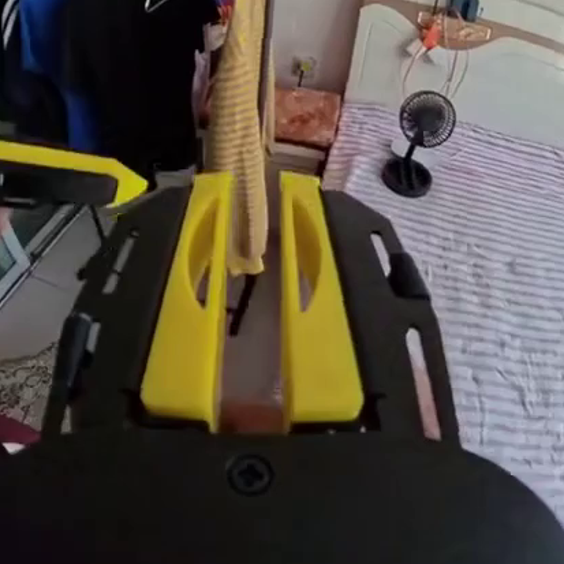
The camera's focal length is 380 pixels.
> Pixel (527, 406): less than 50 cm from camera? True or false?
False
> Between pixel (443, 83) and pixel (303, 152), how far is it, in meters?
0.777 m
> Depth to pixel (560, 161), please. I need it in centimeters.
161.8 cm
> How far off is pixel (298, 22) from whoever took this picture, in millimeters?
1685 mm
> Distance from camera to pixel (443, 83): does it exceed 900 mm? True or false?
True
